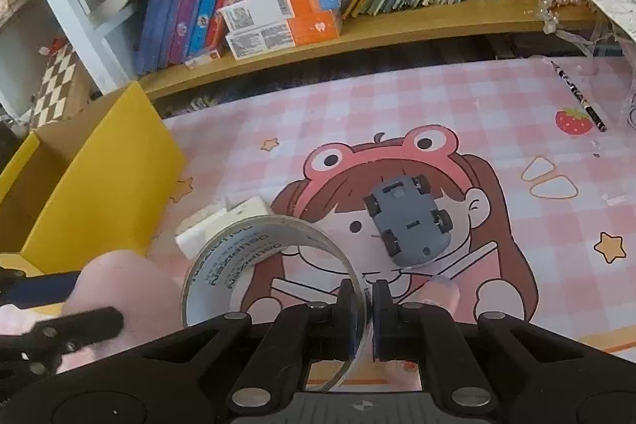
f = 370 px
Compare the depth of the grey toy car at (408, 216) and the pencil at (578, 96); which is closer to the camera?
the grey toy car
